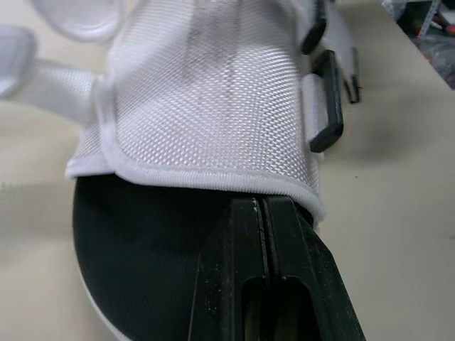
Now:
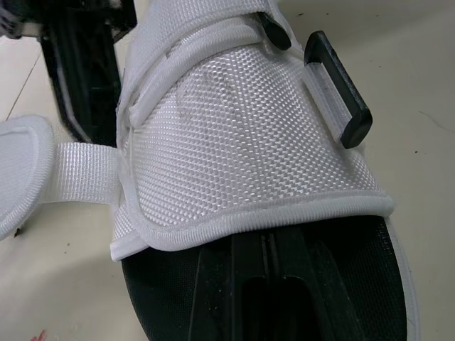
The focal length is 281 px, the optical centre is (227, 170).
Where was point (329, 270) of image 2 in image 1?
on the gripper
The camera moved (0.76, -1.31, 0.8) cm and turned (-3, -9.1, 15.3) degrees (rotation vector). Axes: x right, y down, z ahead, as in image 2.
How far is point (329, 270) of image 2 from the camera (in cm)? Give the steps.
In image 1: it moves with the camera, so can't triangulate
Estimated depth ≈ 6.4 cm
